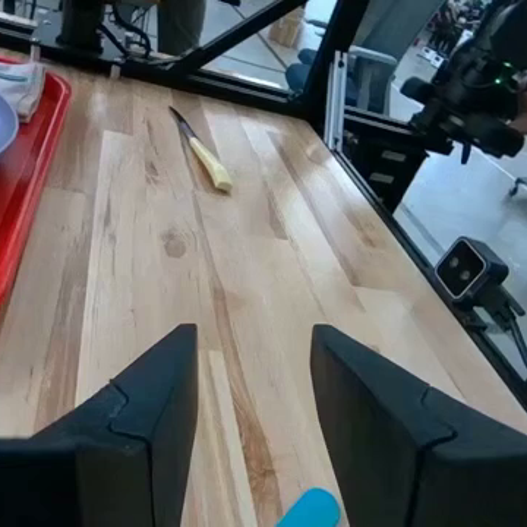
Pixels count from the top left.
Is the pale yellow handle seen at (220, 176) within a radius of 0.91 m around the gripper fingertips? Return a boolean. true
